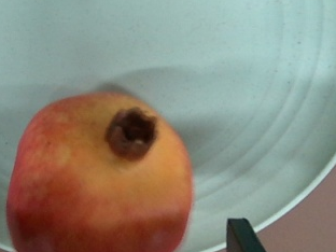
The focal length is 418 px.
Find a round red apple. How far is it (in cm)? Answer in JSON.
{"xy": [98, 191], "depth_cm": 15.4}
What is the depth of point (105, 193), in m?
0.155
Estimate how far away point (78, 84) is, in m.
0.187
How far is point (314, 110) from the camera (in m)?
0.174
